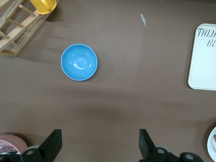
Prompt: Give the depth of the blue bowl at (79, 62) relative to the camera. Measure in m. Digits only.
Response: 0.519

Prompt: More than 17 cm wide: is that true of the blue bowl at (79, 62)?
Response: no

